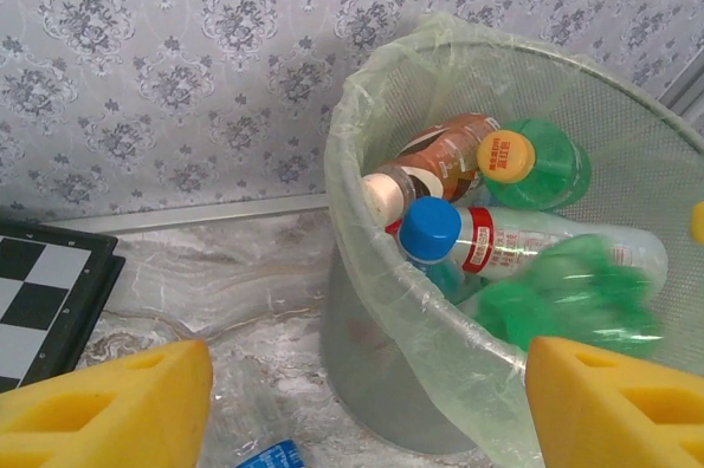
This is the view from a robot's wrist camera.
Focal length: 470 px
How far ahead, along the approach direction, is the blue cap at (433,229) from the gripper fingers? 14 centimetres.
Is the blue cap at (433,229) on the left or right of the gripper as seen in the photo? Right.
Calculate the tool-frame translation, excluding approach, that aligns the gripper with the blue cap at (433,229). Right 3 centimetres, then down 5 centimetres.
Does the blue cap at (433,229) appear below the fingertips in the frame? No.
